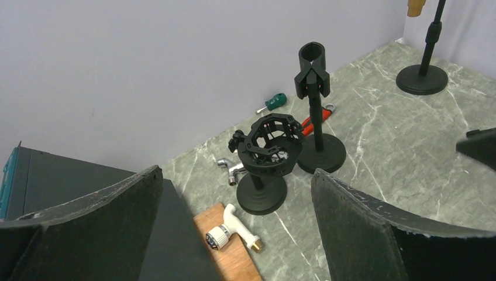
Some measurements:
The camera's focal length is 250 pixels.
In the camera image, does the white tap fitting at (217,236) fail to be on the gripper's right?
=> yes
Were the white tap fitting moved across to the gripper's other side, would it appear right of the gripper in the image?
=> yes
